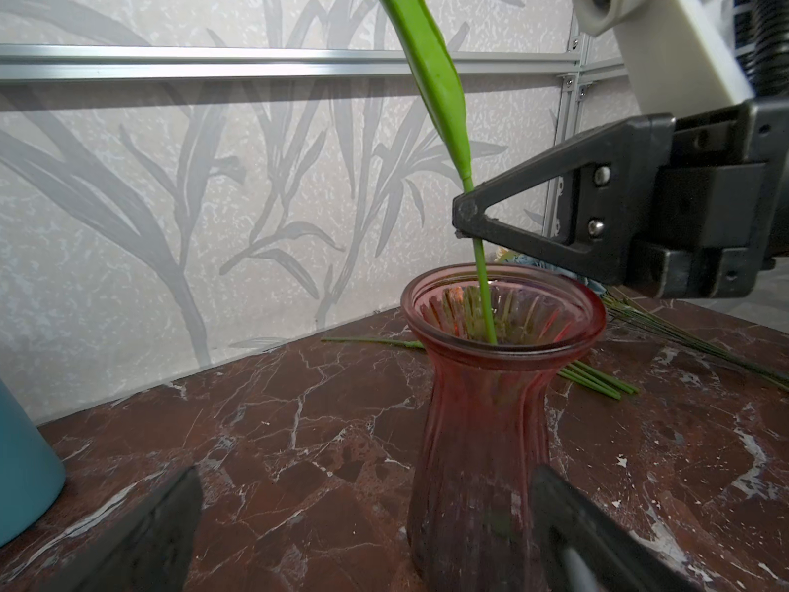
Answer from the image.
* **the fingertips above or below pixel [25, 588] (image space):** above
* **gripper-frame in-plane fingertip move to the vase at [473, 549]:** right by 6.6 cm and down by 13.4 cm
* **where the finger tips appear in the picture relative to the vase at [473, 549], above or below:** above
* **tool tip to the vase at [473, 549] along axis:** 5.2 cm
